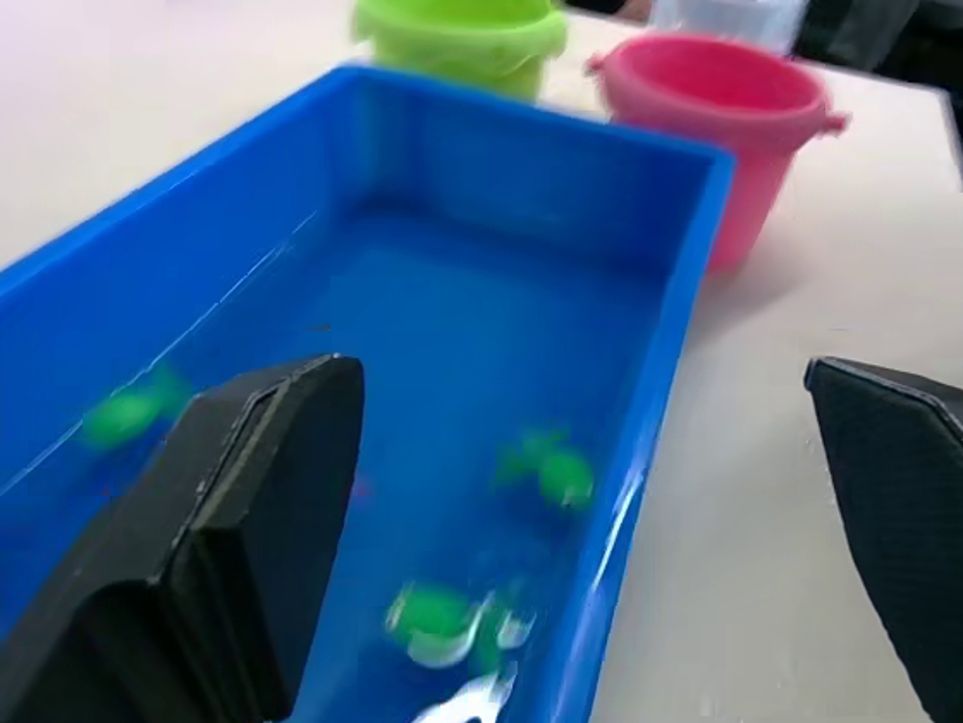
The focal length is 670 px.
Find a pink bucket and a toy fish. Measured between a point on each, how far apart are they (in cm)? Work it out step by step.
Pink bucket: pixel (666, 69), depth ≈ 36.0 cm
Toy fish: pixel (437, 624), depth ≈ 17.5 cm
Offset across the image ≈ 25.7 cm
Depth offset = 36.0 − 17.5 = 18.5 cm
Straight-line distance = √(offset across the image² + depth offset²) = √(25.7² + 18.5²) = 31.7 cm
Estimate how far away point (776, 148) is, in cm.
30.4
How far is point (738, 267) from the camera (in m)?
0.369
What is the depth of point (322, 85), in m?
0.294
